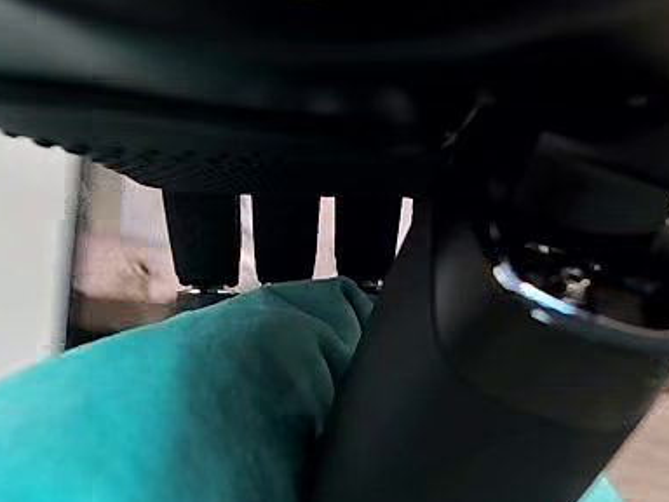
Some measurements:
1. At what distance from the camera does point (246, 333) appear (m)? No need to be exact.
Around 0.09 meters.
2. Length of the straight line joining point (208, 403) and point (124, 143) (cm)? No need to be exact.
I'd say 4 centimeters.
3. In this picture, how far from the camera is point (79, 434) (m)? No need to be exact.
0.08 meters, roughly.
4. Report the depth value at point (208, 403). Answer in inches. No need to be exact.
I'd say 3 inches.
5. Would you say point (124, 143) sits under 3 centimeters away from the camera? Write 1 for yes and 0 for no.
0
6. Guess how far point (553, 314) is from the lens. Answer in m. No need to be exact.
Point (553, 314) sits about 0.05 meters away.
